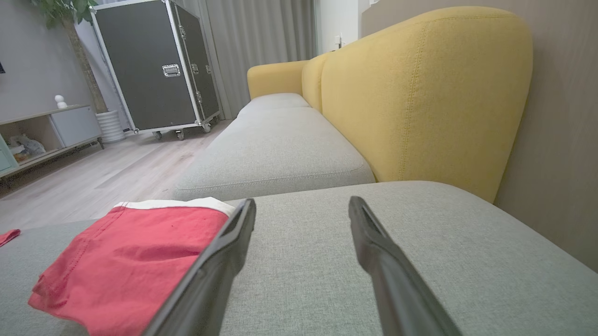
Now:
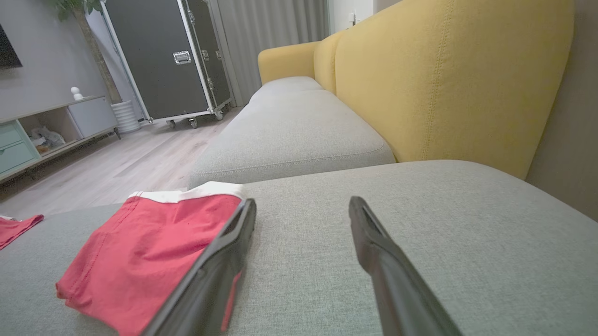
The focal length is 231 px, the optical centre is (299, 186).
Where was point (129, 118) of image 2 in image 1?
[114, 128]
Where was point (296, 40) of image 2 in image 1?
[285, 58]
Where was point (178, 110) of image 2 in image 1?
[165, 122]
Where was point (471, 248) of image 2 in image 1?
[433, 268]
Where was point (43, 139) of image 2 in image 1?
[22, 147]
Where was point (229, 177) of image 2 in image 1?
[213, 193]
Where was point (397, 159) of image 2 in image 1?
[376, 179]
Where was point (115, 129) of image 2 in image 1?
[98, 138]
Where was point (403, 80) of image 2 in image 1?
[381, 105]
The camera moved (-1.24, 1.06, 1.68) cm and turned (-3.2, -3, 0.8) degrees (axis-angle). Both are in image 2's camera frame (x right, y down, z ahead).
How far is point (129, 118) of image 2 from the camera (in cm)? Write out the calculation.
In image 1: (114, 128)
Lens distortion: small
Without the rotation = (114, 128) rotated by (3.2, 3, -0.8) degrees = (130, 119)
Shift in x = 130 - 129 = 1 px, too small to triangulate
Depth ≈ 276.8 cm
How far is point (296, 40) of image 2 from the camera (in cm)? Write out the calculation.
In image 1: (285, 58)
Lens distortion: small
Without the rotation = (285, 58) rotated by (3.2, 3, -0.8) degrees = (295, 41)
Shift in x = 295 - 296 = -1 px, too small to triangulate
Depth ≈ 309.2 cm
